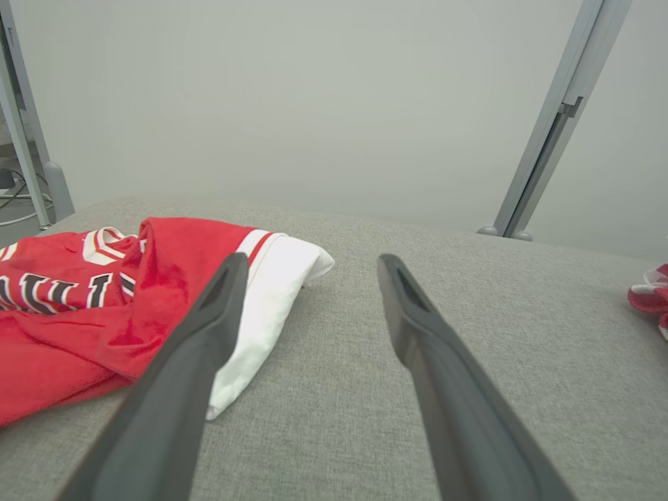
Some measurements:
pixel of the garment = (53, 327)
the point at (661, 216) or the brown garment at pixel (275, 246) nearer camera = no brown garment visible
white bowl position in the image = not found
